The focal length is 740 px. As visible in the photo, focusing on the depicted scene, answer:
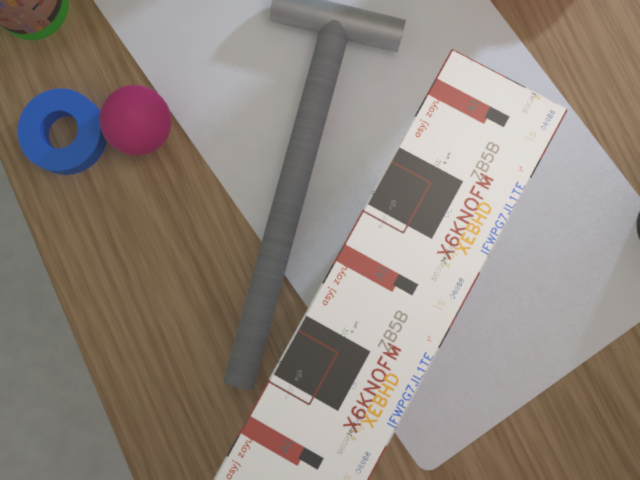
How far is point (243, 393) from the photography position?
60.9 centimetres

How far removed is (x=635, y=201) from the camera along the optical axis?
612mm

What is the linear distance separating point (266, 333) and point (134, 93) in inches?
8.47

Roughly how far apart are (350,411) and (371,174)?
0.353m

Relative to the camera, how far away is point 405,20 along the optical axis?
61.0 centimetres

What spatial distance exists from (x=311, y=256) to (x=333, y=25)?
0.624 feet

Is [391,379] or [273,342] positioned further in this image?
[273,342]

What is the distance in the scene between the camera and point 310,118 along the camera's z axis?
601mm

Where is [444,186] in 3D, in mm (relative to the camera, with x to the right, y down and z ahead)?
(50, -21, 298)

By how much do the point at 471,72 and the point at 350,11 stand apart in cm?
33.1

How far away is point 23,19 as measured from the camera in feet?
1.972

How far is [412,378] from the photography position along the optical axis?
0.955 ft

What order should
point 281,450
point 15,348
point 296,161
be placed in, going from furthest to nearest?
point 15,348
point 296,161
point 281,450

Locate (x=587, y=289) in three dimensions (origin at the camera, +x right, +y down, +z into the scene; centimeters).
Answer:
(21.8, 4.0, 60.7)

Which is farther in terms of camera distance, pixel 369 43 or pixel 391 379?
pixel 369 43

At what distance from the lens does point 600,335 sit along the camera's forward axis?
0.603 metres

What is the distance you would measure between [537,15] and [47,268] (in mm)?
466

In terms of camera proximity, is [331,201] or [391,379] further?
[331,201]

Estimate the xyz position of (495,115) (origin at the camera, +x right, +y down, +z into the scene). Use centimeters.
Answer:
(7.1, -5.0, 30.0)

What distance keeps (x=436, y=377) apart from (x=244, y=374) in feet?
0.510

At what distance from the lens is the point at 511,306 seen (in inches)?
23.90

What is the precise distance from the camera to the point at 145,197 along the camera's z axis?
0.627 m

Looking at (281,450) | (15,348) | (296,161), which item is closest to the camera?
(281,450)
